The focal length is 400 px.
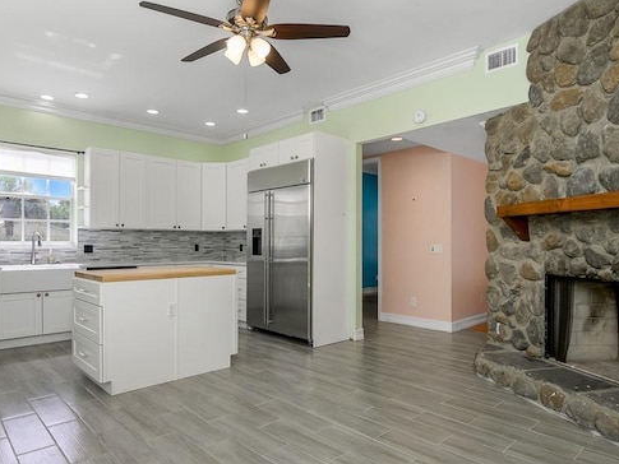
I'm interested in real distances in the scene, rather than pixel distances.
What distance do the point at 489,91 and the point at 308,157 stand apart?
1.93 meters

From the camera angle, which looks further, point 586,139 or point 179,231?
point 179,231

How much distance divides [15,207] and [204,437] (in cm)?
433

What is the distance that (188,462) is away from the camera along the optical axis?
2.06m

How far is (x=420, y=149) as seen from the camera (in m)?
5.94

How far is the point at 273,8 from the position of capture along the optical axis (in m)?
3.10

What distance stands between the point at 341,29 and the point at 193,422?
274 centimetres

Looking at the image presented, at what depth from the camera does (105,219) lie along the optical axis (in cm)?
526

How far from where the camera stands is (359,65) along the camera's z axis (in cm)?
408

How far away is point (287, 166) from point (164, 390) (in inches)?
111

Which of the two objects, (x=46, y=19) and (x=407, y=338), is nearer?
(x=46, y=19)

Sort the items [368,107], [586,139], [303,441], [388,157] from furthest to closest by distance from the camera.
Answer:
[388,157] > [368,107] > [586,139] > [303,441]

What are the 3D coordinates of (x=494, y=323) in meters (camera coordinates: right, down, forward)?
(1.74, 0.86, 3.74)

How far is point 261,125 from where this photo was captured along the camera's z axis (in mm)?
6079

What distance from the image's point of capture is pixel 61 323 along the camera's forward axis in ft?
15.2

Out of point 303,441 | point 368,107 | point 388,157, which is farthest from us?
point 388,157

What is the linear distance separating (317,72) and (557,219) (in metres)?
2.66

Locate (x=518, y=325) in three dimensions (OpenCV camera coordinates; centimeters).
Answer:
(184, 83, 351)

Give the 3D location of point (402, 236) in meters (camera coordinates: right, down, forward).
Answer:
(1.42, 0.08, 6.11)

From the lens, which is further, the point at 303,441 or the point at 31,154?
the point at 31,154

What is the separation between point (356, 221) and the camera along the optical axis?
4.96 metres

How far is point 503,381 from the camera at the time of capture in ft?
10.4

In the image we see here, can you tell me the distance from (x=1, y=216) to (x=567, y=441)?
605cm
